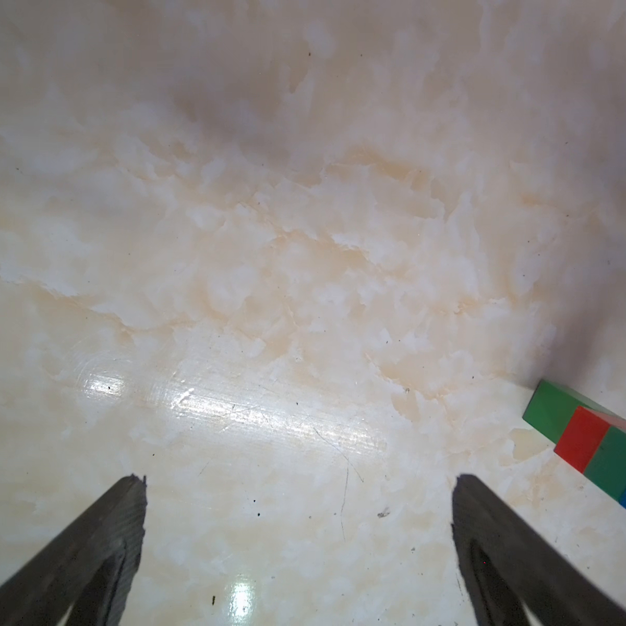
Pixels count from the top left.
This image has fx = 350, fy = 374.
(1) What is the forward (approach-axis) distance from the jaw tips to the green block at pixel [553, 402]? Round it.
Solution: 12 centimeters
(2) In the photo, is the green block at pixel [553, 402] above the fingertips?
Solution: Yes
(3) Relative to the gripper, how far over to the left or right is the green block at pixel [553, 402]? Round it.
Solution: Right 18 centimeters
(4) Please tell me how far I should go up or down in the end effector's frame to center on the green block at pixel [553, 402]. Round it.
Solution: Down 8 centimeters
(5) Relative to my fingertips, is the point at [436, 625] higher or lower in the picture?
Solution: Lower
